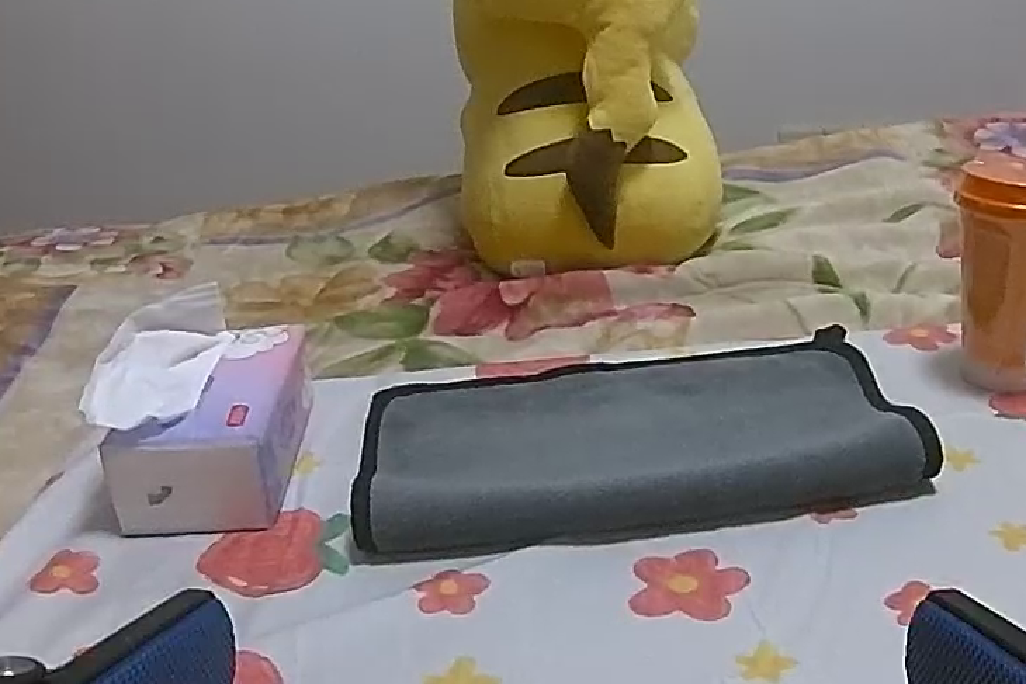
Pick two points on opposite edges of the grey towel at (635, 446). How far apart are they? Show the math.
Physical size ≈ 29.5 cm
Endpoints: (353, 483), (918, 410)
Size in pixels = √((918 - 353)² + (483 - 410)²) = 570 px
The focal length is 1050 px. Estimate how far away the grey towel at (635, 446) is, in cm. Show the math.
Distance from the camera = focal length × physical size / size in pixels = 1050 × 29.5 / 570 = 54.3 cm
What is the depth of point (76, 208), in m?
1.83
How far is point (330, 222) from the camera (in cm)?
109.8
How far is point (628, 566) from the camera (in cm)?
48.0
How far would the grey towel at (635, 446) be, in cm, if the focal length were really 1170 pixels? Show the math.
Distance from the camera = focal length × physical size / size in pixels = 1170 × 29.5 / 570 = 60.6 cm
